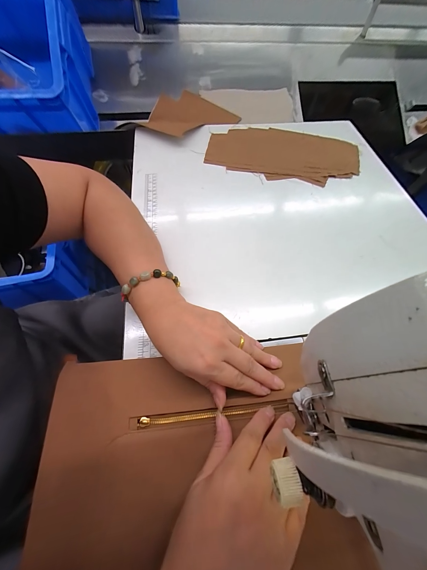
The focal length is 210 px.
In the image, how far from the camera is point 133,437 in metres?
0.220

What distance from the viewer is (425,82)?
2.503 ft

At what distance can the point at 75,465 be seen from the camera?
0.706 ft

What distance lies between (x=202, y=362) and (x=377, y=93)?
7.446 ft

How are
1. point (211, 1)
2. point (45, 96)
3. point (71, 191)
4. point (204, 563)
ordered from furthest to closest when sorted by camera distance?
point (211, 1) > point (45, 96) > point (71, 191) > point (204, 563)

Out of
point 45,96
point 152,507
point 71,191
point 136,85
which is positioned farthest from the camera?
point 136,85

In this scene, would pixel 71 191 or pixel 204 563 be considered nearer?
pixel 204 563

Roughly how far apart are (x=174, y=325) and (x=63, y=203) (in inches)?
7.51

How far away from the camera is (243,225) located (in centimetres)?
51.8

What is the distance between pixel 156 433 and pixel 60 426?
0.351 feet

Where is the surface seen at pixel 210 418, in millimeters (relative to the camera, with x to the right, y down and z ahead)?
(-3, 146, 233)

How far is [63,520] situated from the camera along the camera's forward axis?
7.99 inches

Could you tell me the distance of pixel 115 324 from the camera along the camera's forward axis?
0.427m

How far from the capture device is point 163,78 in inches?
31.76

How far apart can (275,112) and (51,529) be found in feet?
3.284

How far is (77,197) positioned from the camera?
25.7 cm

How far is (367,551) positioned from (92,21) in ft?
3.720

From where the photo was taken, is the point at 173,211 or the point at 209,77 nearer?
the point at 173,211

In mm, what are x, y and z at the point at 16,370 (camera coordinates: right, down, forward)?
(-224, 97, 243)

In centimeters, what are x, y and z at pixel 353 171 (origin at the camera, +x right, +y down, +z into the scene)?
(29.2, -23.7, 44.3)

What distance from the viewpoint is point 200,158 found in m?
0.445

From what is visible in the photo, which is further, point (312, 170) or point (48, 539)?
point (312, 170)

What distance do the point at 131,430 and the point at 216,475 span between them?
10.4 cm
